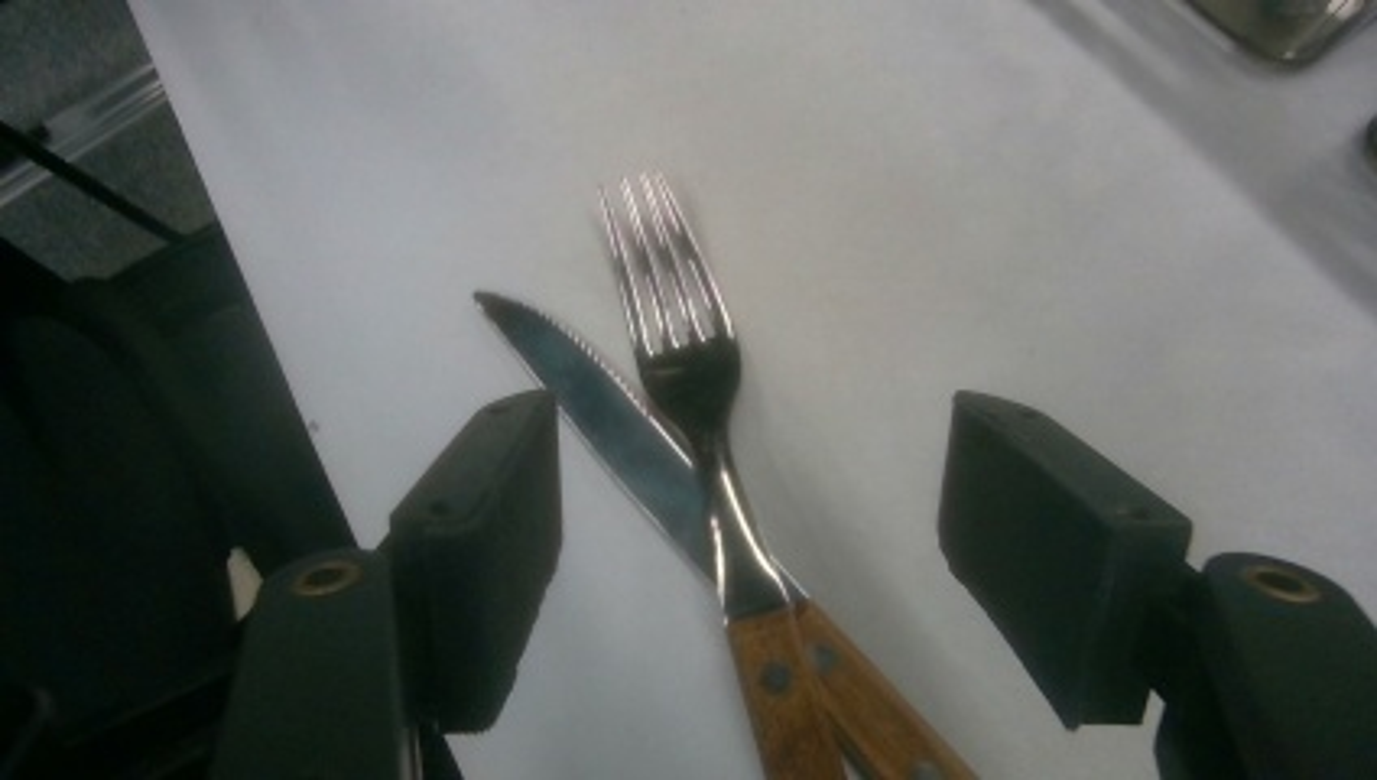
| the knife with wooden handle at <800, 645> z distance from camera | 13.0 cm |
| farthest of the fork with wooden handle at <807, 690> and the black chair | The black chair |
